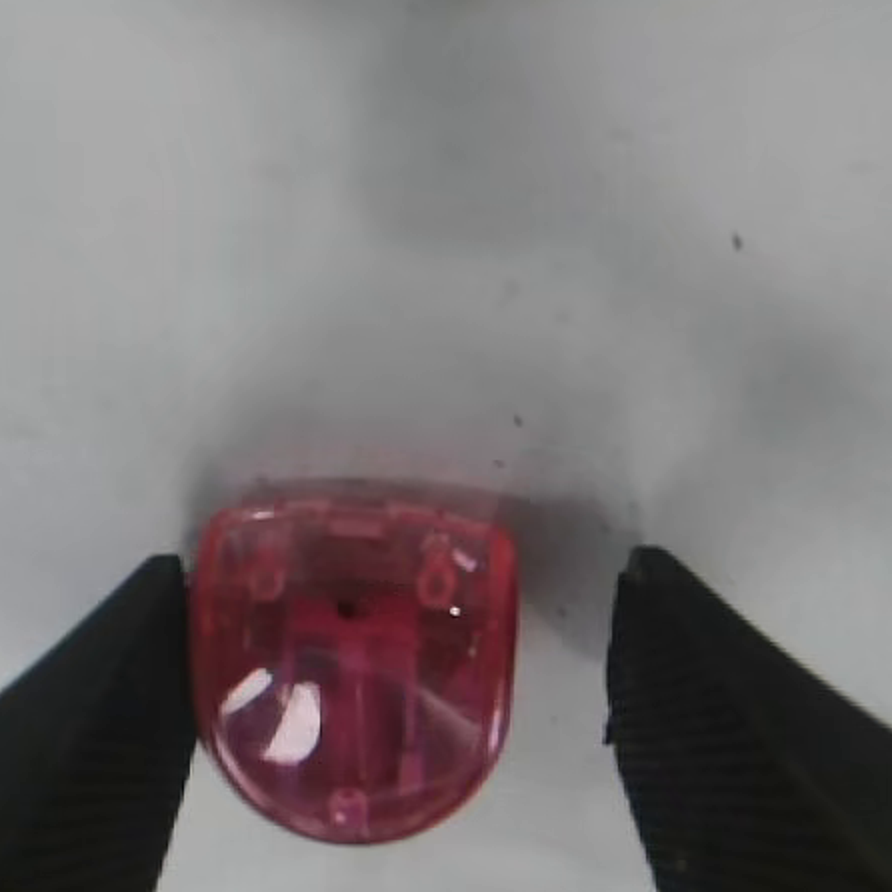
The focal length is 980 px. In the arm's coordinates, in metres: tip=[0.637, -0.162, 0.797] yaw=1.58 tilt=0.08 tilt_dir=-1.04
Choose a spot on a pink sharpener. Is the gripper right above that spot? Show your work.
Pink sharpener: at (355, 657)
Spot straight below the gripper: (397, 581)
Offset right in the picture: about -0.004 m
Offset up in the picture: about 0.000 m
Picture right, in the arm's axes = (cos(yaw), sin(yaw)) = (cos(1.58), sin(1.58)) = (-0.009, 1.000)
Picture up, in the arm's axes = (-sin(yaw), cos(yaw)) = (-1.000, -0.009)
Move = offset right * picture right + offset up * picture up = -0.004 * (-0.009, 1.000) + 0.000 * (-1.000, -0.009) = (0.000, -0.004) m
Goal = tip + move = (0.637, -0.162) + (0.000, -0.004) = (0.637, -0.166) m
Length of the move = sqrt(0.000^2 + (-0.004)^2) = 0.004 m
Lined up (within 0.02 m)? 0.004 < 0.02, so yes
